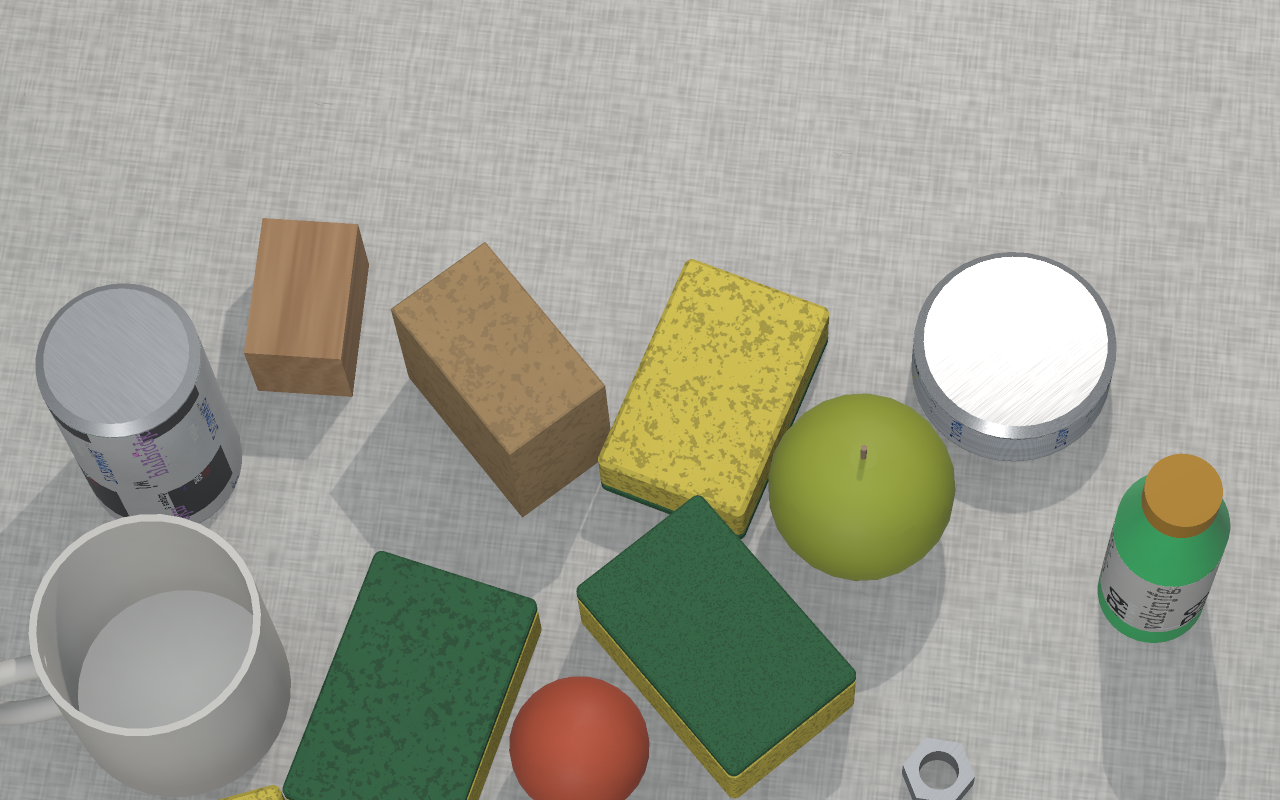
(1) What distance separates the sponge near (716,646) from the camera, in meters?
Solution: Around 1.40 m.
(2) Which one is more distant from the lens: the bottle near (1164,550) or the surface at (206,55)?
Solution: The surface at (206,55).
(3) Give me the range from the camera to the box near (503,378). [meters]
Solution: Around 1.40 m.
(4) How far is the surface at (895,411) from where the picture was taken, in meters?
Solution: Around 1.41 m.
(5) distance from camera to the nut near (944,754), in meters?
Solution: Around 1.41 m.
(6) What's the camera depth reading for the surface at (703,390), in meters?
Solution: Around 1.45 m.
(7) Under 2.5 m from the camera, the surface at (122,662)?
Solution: Yep.
